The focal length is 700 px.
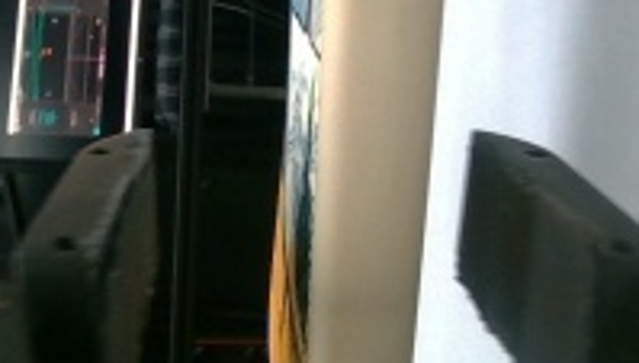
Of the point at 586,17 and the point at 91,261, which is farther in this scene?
the point at 586,17

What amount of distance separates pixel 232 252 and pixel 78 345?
157.3 cm

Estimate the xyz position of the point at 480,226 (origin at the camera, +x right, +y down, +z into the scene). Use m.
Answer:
(0.024, 0.007, 0.112)

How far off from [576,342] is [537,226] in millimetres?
15

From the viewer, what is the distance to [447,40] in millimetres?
301

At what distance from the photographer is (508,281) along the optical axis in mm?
98

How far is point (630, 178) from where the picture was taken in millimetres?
189

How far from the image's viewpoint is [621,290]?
7.9 cm

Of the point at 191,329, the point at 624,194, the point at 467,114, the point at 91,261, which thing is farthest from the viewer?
the point at 191,329

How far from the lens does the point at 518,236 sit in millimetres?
95

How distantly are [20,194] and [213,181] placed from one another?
0.448 m

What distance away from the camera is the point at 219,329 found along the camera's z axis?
1.694 m

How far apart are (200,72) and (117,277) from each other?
118.8 centimetres

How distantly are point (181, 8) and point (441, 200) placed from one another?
1103 mm

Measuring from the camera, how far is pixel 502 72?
10.02 inches

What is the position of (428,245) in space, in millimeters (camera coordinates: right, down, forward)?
(48, 28, 319)

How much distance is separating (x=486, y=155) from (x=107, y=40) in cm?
178.6

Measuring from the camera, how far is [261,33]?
2.085 m

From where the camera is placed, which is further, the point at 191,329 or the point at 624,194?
the point at 191,329

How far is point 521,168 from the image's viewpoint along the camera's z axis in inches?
3.86

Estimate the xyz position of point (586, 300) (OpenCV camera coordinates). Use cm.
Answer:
(2.9, 1.3, 8.0)

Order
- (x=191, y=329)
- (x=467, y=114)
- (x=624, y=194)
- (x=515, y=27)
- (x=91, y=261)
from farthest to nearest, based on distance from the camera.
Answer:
1. (x=191, y=329)
2. (x=467, y=114)
3. (x=515, y=27)
4. (x=624, y=194)
5. (x=91, y=261)
